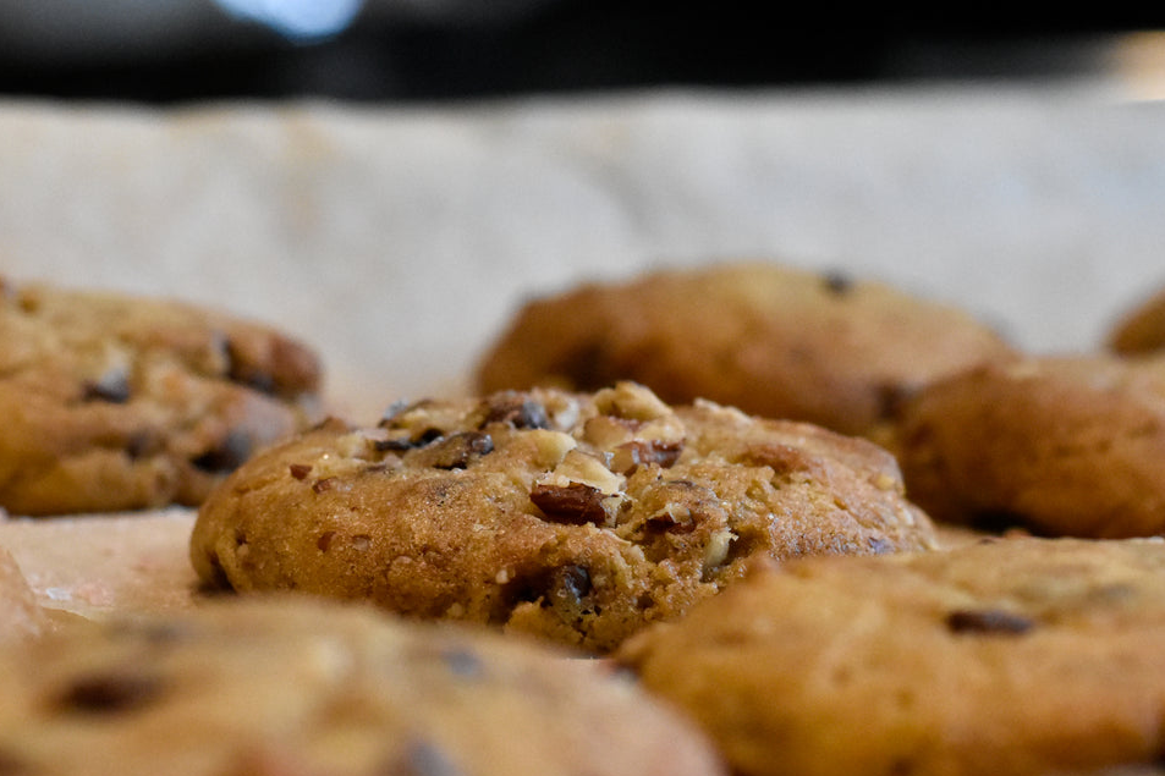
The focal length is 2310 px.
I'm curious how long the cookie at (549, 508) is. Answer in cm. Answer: approximately 7 cm
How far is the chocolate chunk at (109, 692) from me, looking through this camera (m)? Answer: approximately 0.14 m
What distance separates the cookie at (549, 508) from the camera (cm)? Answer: approximately 22 cm
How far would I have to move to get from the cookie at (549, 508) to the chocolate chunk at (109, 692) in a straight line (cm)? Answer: approximately 8 cm
